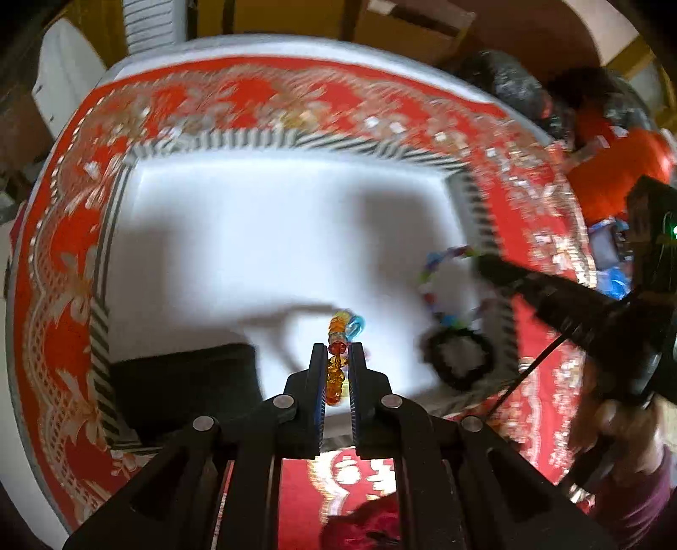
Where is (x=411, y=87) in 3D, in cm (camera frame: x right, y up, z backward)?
(11.8, 31.9, -32.2)

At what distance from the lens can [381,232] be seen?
22.0 cm

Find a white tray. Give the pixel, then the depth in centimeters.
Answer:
[237, 237], 18.4 centimeters

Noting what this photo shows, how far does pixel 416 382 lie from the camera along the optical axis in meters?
0.194

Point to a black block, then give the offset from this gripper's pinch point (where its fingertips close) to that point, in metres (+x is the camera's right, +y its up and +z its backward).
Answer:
[186, 381], offset (-0.087, -0.021, 0.007)

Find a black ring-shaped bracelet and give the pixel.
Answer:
[459,360]

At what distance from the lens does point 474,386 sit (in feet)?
0.652

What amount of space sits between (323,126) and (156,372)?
268 mm

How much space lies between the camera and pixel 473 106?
1.221 ft

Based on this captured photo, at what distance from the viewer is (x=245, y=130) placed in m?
0.170

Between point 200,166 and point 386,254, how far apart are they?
0.595ft

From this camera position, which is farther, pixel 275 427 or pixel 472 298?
pixel 472 298

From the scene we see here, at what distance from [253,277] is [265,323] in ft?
0.111

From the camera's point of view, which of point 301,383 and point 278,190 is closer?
point 301,383

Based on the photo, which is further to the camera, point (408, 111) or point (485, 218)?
point (408, 111)

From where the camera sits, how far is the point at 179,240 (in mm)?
170

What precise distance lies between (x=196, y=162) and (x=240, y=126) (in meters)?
0.066

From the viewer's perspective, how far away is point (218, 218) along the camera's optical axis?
0.600 ft

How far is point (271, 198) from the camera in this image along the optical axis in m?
0.199

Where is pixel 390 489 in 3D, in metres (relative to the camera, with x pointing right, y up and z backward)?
(0.044, -0.173, -0.166)
